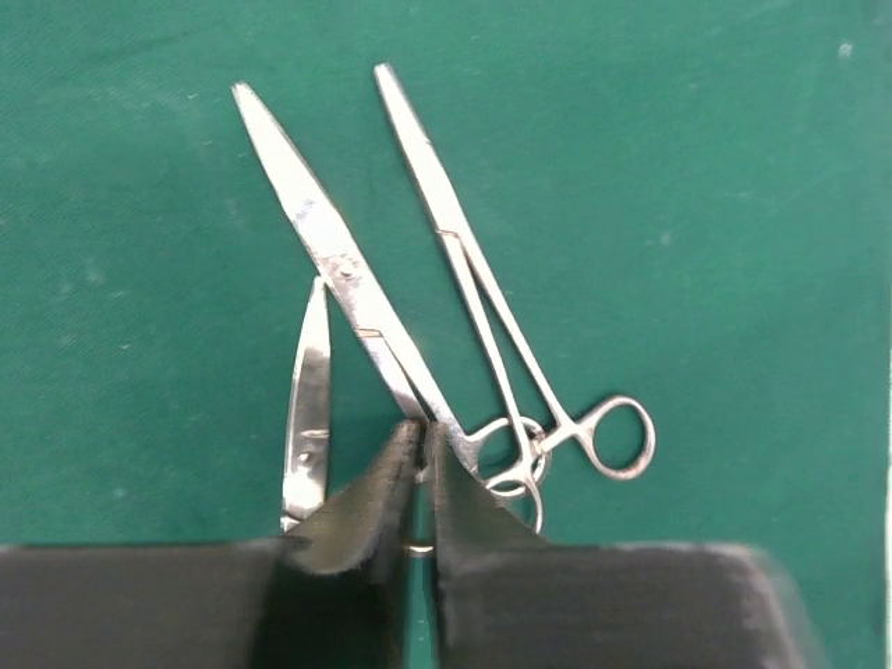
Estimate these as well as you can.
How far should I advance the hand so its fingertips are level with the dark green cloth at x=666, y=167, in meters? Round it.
0.06 meters

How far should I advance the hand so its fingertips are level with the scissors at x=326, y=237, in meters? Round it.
0.03 meters

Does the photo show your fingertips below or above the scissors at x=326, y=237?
Below

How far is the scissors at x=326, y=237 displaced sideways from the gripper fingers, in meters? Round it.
Left by 0.02 meters

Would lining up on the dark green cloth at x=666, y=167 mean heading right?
Yes

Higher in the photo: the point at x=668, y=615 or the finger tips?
The finger tips

